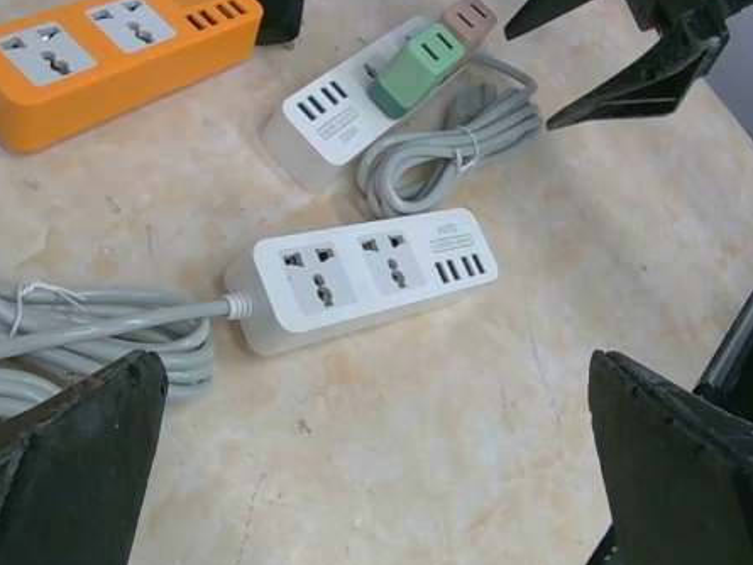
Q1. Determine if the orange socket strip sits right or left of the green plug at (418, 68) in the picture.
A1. Left

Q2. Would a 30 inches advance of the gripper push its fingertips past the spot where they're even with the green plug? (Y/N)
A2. Y

